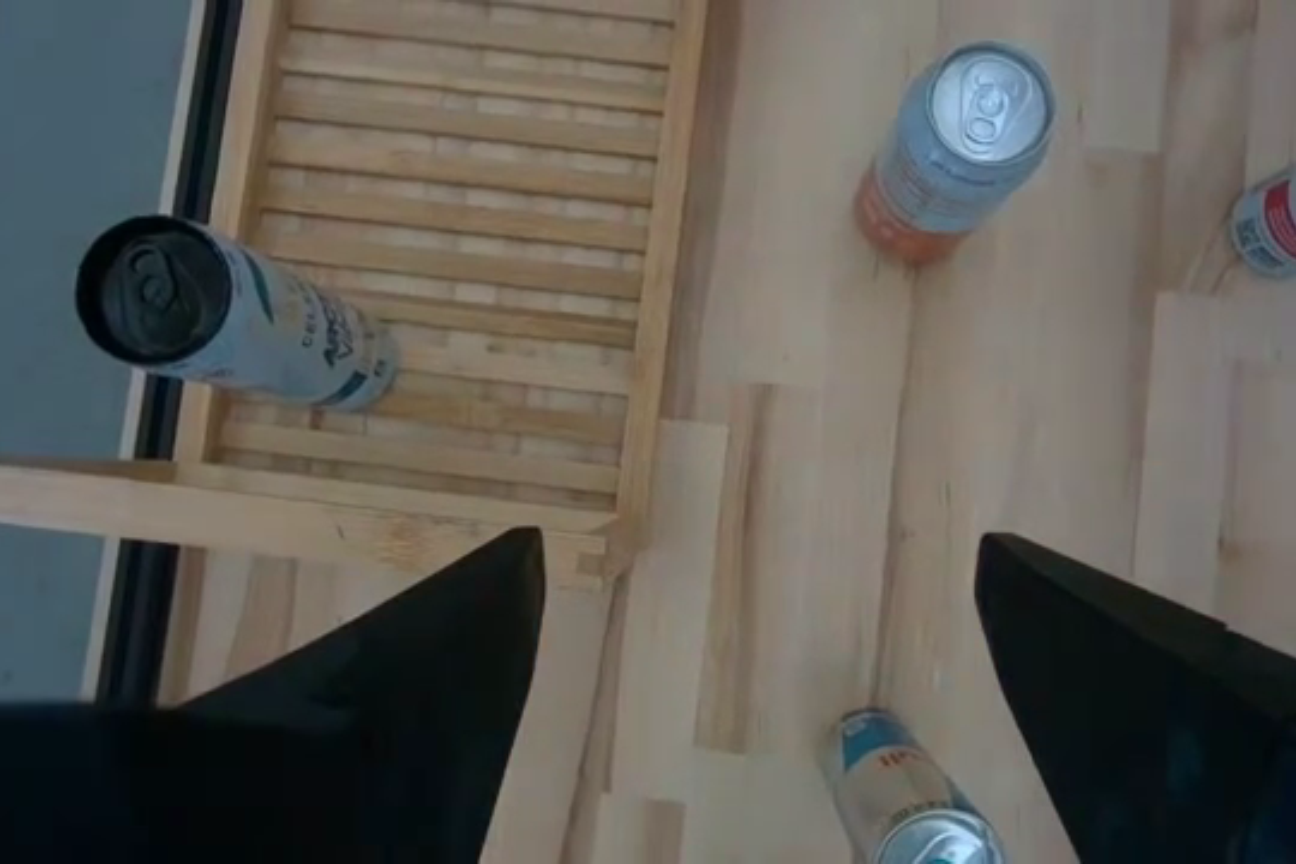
Question: Going by the picture alone, is the silver-topped can at column 970, row 135 up or down from the Red Bull can at column 910, row 817? Choose one.
[A] down
[B] up
Answer: [B]

Question: Is the silver-topped can at column 970, row 135 under 2.6 cm wide?
[A] No
[B] Yes
Answer: [A]

Question: which way would the Red Bull can at column 910, row 817 have to go, left or right, to be in the middle of the frame horizontally?
[A] right
[B] left
Answer: [B]

